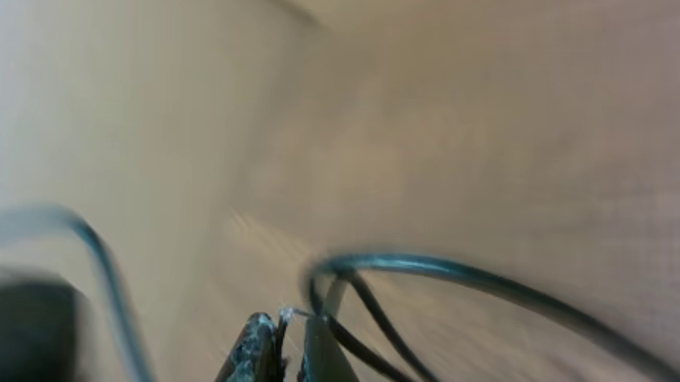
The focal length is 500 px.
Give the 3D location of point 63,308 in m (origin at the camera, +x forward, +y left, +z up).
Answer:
(0.179, 0.104, -0.044)

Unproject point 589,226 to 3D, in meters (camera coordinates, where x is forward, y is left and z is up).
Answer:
(0.284, -0.136, -0.019)

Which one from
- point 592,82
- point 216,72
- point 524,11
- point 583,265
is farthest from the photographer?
point 216,72

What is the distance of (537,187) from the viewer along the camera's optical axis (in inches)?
12.69

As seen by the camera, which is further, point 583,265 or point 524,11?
point 524,11

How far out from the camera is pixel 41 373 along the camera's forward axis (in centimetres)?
15.3

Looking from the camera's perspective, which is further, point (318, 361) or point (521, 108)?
point (521, 108)

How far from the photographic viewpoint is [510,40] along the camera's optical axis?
40.3 centimetres

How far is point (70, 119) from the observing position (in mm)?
753

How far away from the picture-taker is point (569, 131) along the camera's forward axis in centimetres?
31.9

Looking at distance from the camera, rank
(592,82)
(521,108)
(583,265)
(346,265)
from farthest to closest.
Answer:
(346,265) → (521,108) → (592,82) → (583,265)

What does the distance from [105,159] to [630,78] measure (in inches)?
29.06

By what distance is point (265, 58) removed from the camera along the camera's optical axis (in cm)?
89.5

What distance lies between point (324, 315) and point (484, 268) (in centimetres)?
18.8

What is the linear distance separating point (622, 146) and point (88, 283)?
77.4 centimetres

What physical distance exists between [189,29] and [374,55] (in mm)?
387

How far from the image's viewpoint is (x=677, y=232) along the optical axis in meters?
0.244

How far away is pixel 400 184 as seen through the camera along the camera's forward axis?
45.2 centimetres

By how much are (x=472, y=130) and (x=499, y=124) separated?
0.093ft

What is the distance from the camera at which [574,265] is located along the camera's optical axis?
11.07 inches

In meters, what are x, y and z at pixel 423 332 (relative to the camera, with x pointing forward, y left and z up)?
(0.356, -0.057, -0.098)

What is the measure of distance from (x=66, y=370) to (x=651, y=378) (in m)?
0.238

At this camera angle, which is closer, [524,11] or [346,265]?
[524,11]
